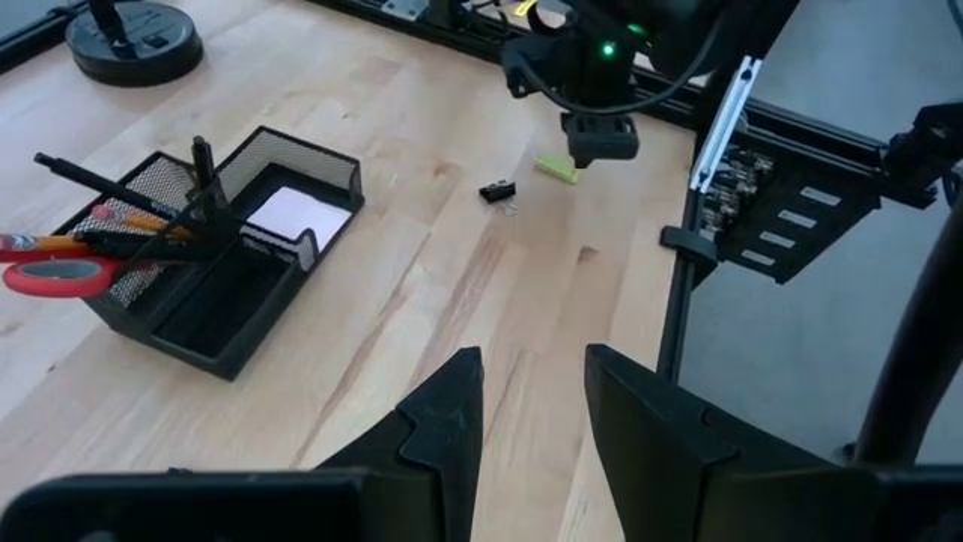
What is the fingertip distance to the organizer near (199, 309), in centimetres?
35.6

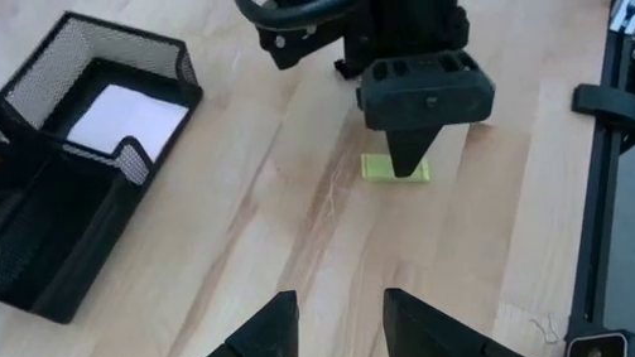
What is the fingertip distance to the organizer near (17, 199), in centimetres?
27.1

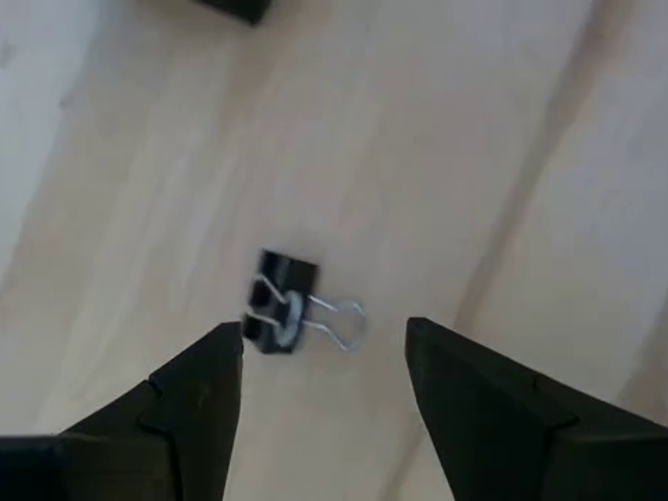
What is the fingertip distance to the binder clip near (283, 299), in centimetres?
4.3

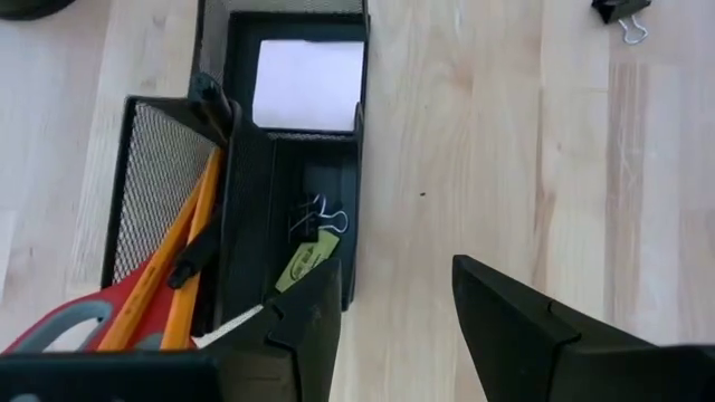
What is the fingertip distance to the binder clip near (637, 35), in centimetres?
27.2

